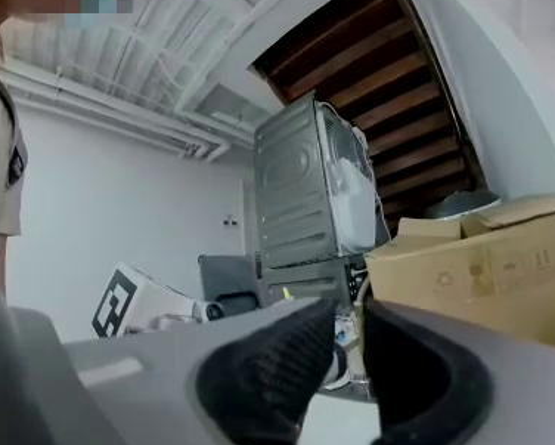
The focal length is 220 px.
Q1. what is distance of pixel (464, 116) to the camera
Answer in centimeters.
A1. 146.2 centimeters

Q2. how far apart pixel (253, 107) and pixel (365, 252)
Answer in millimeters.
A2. 2076 millimeters

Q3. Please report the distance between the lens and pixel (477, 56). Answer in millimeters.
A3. 542 millimeters

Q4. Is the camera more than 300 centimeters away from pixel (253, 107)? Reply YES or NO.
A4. NO

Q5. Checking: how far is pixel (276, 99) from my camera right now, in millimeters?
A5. 1916 millimeters

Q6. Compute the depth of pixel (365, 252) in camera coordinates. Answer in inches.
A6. 36.8 inches

